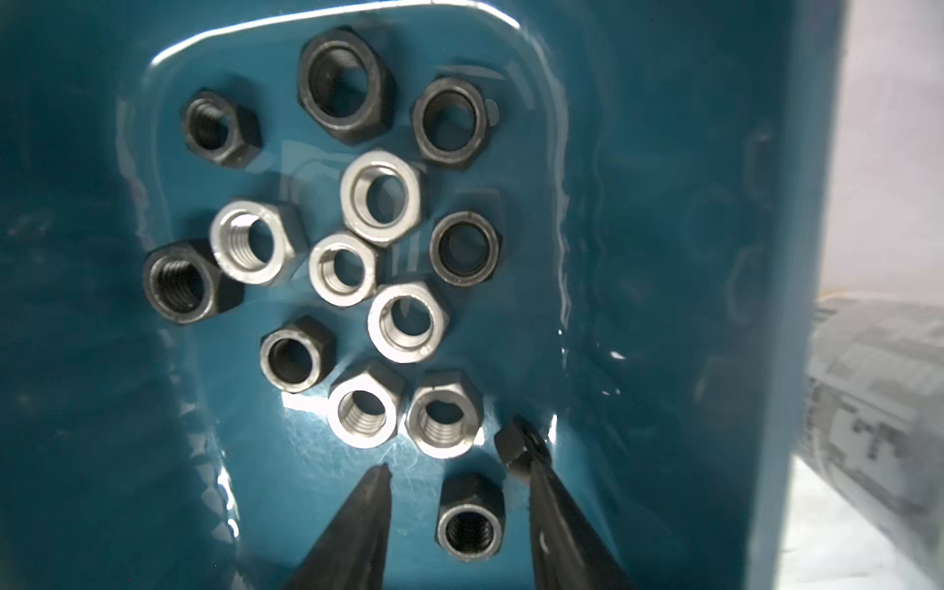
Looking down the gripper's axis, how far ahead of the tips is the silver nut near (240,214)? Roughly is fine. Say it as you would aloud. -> three centimetres
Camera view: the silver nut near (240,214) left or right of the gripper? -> left
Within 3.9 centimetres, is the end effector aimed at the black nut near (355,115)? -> no
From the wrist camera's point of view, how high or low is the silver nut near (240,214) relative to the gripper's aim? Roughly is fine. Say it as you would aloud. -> six centimetres up
